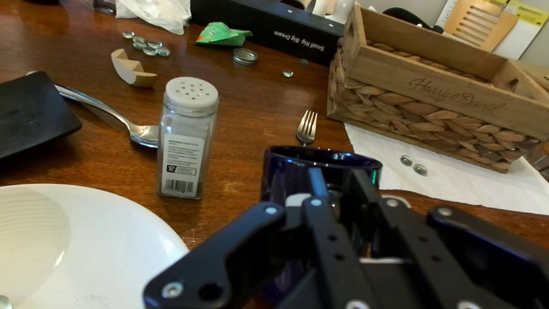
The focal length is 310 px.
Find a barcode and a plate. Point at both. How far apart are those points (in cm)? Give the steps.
Barcode: pixel (180, 186), depth ≈ 28.3 cm
Plate: pixel (86, 243), depth ≈ 23.2 cm
Gap across the image ≈ 6.5 cm
Depth gap = 28.3 − 23.2 = 5.1 cm
Total distance = √(gap across the image² + depth gap²) = √(6.5² + 5.1²) = 8.3 cm
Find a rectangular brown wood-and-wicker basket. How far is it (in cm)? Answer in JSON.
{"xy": [423, 89], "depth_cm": 42.5}
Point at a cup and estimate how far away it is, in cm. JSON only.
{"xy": [281, 170], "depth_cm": 18.4}
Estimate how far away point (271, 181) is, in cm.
19.0
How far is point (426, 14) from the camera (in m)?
2.372
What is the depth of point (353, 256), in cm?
8.9
